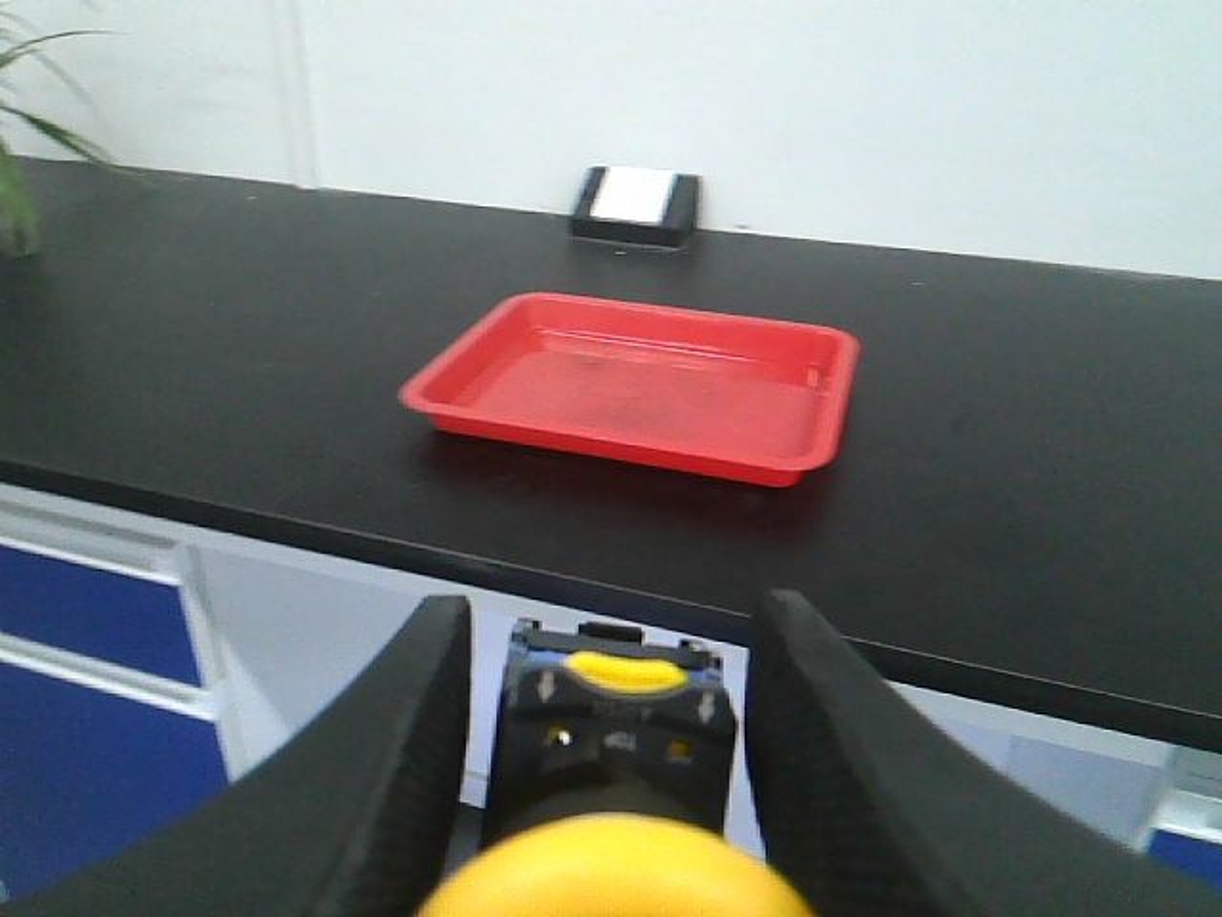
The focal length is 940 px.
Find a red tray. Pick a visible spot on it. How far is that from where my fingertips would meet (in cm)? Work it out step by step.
Where the fingertips would meet: at (610, 663), depth ≈ 12.0 cm
Red tray: at (707, 392), depth ≈ 81.8 cm
Ahead = object depth − fingertip depth = 81.8 − 12.0 = 69.8 cm
Right of the fingertips ≈ 8.5 cm
Down from the fingertips ≈ -6.0 cm
Straight-line distance = √(ahead² + right² + down²) = √(69.8² + 8.5² + (-6.0)²) = 70.6 cm
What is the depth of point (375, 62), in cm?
127.4
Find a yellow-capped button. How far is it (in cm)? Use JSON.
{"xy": [634, 677], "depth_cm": 12.9}
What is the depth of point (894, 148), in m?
1.123
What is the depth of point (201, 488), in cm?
67.8
